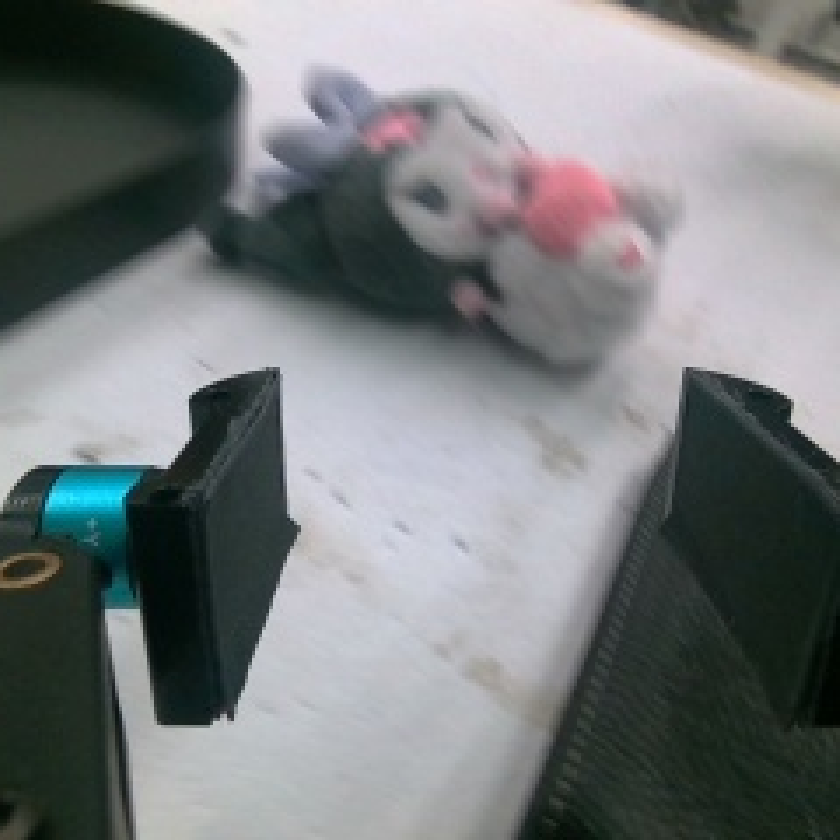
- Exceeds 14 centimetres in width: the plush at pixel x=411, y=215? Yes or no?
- no
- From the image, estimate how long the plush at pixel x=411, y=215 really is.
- approximately 11.5 centimetres
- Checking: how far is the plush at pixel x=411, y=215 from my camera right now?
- approximately 20.4 centimetres
